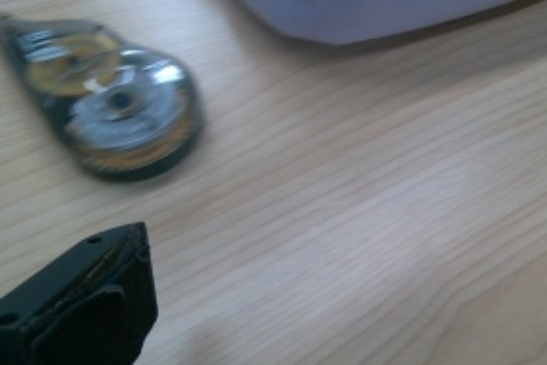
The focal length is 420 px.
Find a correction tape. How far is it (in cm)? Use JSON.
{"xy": [113, 91], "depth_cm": 14.0}
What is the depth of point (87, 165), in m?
0.136
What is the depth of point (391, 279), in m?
0.128
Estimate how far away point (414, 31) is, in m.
0.178
